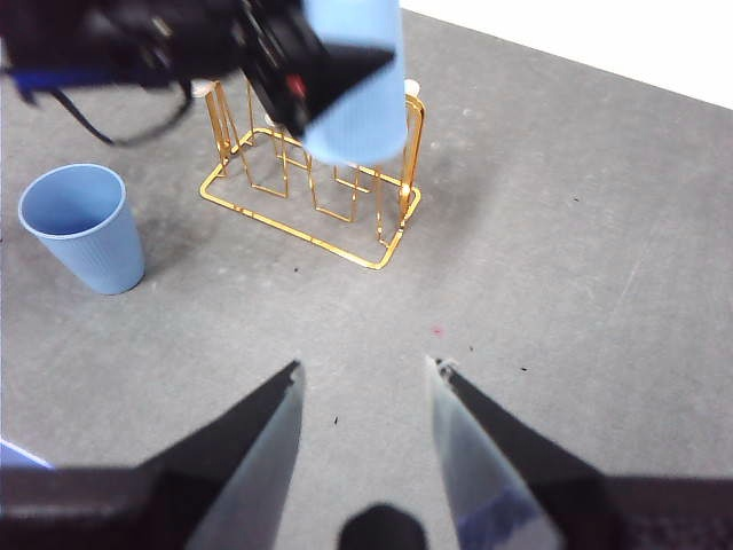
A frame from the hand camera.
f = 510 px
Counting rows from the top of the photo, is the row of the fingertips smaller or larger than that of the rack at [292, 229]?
larger
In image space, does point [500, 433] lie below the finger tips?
yes
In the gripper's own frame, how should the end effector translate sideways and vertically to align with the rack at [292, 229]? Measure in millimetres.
left: 89 and down: 86
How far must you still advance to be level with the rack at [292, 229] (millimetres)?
425
